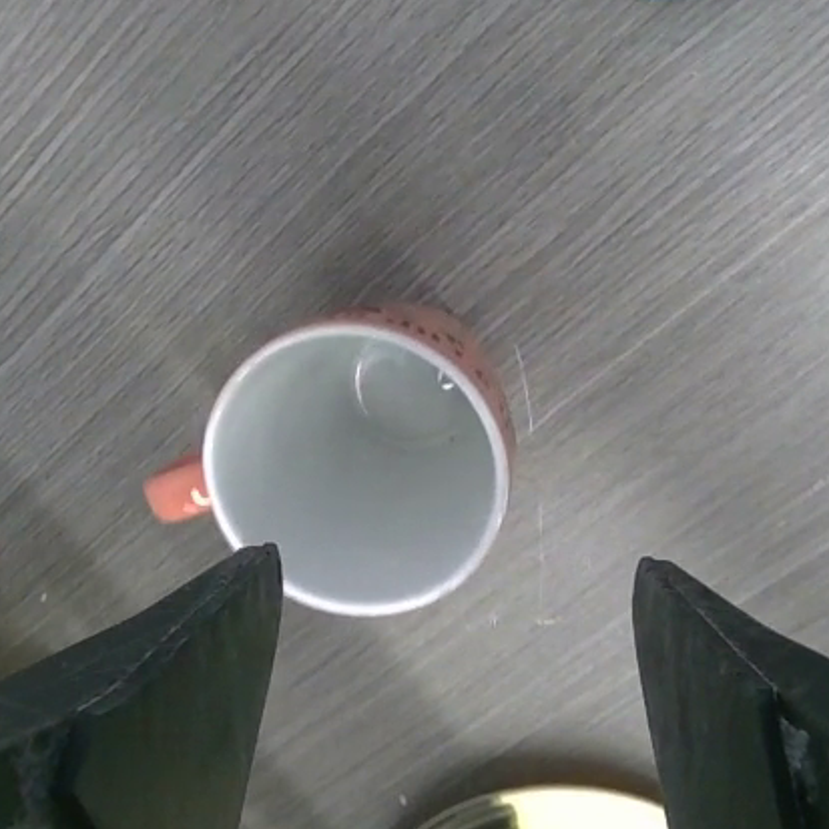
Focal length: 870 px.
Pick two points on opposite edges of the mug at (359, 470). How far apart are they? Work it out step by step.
Real span ≈ 6.8 cm
Opposite edges: (244, 364), (471, 574)
Apparent span = √((471 − 244)² + (574 − 364)²) = 309 px
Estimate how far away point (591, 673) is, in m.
0.304
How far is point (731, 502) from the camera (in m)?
0.278
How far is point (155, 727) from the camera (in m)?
0.094
